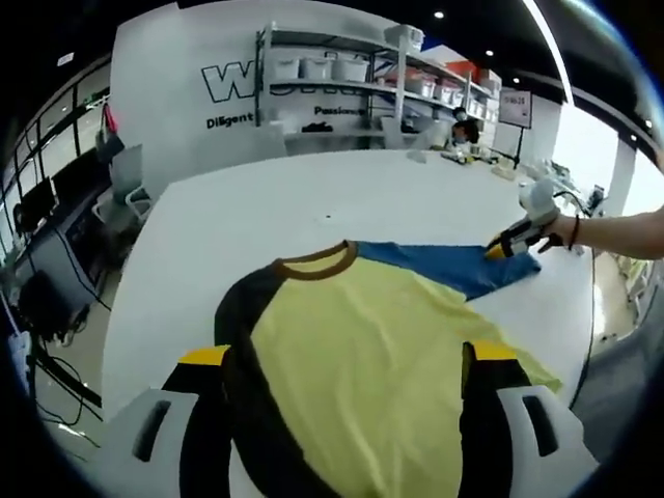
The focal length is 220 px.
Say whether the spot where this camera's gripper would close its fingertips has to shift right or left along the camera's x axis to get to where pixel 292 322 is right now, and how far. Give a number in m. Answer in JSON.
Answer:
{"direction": "left", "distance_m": 0.043}

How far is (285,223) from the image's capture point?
0.306 meters

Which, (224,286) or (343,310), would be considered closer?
(343,310)

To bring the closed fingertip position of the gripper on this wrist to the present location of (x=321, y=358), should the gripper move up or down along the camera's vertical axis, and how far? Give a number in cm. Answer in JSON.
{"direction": "down", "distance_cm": 4.6}

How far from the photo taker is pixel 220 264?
0.992ft

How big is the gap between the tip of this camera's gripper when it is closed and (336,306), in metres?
0.080

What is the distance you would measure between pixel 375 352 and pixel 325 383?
5.0 cm

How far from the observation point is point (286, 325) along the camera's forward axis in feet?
0.679

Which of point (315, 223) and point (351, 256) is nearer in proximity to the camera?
point (351, 256)

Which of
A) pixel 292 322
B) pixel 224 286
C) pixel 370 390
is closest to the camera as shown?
pixel 370 390

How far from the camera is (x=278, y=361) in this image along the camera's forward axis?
7.29 inches

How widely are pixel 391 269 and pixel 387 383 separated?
0.109 meters

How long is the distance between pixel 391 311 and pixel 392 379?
0.060 m

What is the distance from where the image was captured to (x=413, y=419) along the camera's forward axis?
0.122 m

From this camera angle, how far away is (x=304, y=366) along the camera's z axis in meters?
0.176

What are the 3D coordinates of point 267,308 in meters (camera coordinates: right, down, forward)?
(-0.077, 0.065, 0.227)

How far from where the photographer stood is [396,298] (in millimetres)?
191

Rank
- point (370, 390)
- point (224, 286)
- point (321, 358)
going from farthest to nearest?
point (224, 286)
point (321, 358)
point (370, 390)

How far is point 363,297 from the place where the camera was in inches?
7.94

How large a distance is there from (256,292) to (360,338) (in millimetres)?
134

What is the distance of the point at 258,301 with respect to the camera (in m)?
0.234

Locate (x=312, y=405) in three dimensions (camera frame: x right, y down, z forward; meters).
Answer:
(-0.021, 0.132, 0.151)

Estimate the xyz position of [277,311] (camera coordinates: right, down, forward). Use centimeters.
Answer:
(-6.3, 6.6, 22.0)

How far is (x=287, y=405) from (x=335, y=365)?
0.193 feet

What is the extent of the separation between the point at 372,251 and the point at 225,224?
0.285 m

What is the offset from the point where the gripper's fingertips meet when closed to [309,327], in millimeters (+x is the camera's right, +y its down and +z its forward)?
(-24, 24, 75)

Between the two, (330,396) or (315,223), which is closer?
(330,396)
